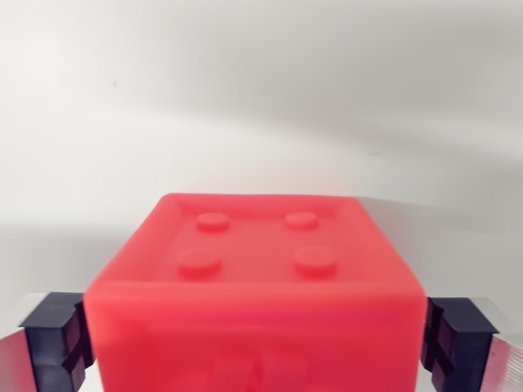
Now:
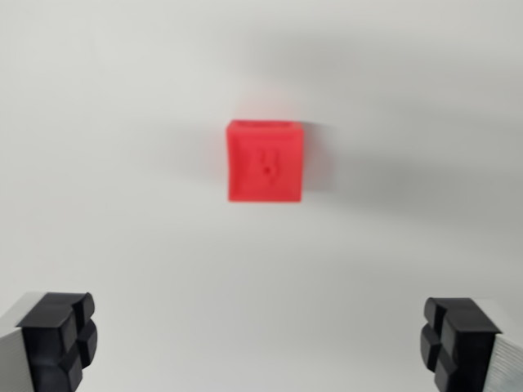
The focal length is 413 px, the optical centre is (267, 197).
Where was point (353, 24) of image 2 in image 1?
out of view
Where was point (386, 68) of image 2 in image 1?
out of view
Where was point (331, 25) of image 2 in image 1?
out of view
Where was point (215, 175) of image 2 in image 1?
hidden
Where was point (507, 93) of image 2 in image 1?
out of view
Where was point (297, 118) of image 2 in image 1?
[355, 189]
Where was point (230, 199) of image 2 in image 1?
out of view
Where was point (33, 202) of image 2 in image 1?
out of view
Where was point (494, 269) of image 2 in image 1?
out of view
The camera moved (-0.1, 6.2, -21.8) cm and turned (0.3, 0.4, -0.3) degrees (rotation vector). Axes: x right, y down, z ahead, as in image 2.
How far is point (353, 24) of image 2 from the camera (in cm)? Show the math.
Same point in image 1: out of view, so can't triangulate
Depth ~ 31.0 cm
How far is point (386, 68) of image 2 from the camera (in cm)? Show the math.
Same point in image 1: out of view, so can't triangulate
Depth ~ 31.9 cm
